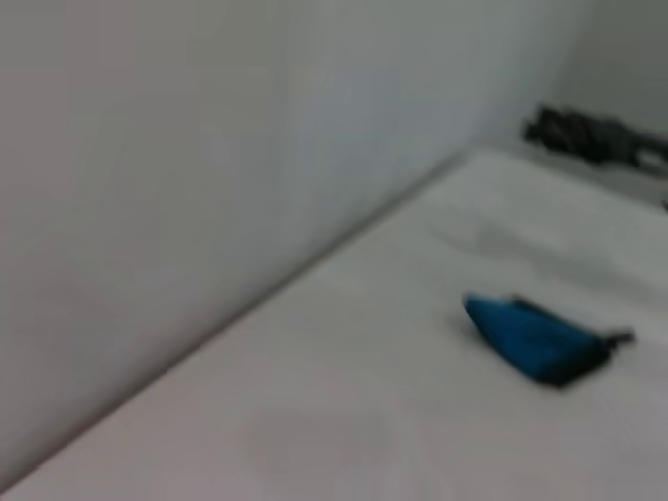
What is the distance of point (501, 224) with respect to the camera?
0.740 metres

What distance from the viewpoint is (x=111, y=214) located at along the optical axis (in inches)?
14.00

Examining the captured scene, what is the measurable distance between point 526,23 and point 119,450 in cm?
68.3

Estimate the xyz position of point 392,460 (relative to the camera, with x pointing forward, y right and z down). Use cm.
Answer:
(44.7, 4.6, 14.5)

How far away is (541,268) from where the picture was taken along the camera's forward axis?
0.677 m

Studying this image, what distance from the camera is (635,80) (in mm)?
1050

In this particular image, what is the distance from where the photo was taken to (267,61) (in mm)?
414

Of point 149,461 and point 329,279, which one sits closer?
point 149,461

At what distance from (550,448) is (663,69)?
0.790m

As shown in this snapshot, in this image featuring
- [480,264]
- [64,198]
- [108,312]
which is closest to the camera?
[64,198]

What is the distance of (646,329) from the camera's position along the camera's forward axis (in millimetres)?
617

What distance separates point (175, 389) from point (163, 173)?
6.83 inches

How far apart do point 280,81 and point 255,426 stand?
0.794 feet

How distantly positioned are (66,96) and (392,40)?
0.320 metres

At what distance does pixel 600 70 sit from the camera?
107.1 centimetres

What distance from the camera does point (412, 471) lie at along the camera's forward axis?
442mm

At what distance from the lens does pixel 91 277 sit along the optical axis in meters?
0.371

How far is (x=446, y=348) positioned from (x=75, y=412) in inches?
11.73

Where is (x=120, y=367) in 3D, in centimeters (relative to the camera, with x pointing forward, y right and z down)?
(44.9, -14.5, 8.1)

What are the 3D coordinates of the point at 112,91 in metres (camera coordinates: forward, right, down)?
(0.321, -0.107, -0.081)

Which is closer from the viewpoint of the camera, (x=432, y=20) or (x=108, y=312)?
(x=108, y=312)

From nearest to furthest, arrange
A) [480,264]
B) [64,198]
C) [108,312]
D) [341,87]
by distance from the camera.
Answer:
[64,198] < [108,312] < [341,87] < [480,264]
